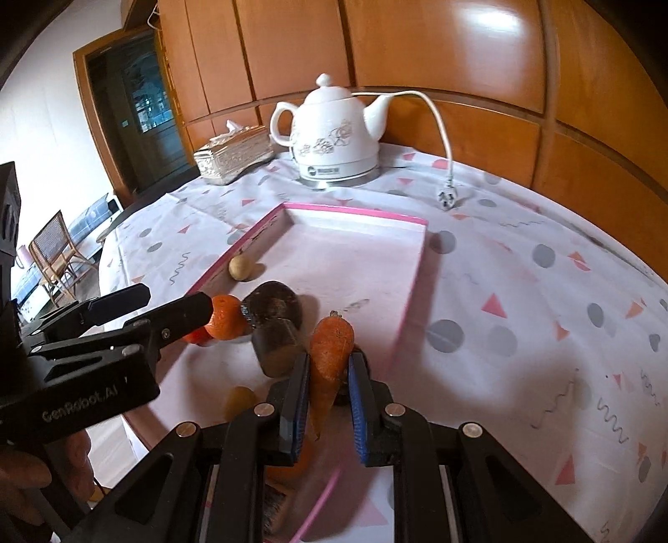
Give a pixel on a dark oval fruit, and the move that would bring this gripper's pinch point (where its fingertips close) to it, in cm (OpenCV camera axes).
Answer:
[274,310], offset (-4.2, -2.1, 6.3)

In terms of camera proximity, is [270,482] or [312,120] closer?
[270,482]

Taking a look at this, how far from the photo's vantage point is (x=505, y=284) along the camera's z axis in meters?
0.212

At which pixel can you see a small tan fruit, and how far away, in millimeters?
[240,267], 246 millimeters

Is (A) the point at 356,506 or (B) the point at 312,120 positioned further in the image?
(B) the point at 312,120

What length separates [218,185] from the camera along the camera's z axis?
1.716 ft

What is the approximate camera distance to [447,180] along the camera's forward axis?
0.295 meters

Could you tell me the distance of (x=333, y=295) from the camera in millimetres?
227

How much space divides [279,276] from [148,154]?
4.320m

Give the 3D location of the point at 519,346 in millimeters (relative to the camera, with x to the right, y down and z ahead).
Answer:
(161, 46, 168)

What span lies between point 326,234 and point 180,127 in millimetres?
2667

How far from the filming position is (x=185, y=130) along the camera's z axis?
1039 millimetres

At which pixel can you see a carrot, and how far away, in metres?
(330,351), 0.116 metres

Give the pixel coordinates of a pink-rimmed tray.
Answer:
(407, 287)

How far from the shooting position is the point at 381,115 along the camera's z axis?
32.6cm

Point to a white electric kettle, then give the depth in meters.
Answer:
(334, 133), 0.331 meters

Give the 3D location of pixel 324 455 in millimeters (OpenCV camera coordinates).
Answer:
(-2, 101, 136)

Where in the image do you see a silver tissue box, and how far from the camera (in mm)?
(234, 156), 495 mm

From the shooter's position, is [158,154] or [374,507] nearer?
[374,507]

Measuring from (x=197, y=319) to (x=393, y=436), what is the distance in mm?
107

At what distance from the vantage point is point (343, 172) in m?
0.379

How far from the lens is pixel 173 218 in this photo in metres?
0.437

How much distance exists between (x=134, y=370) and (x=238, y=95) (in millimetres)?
910
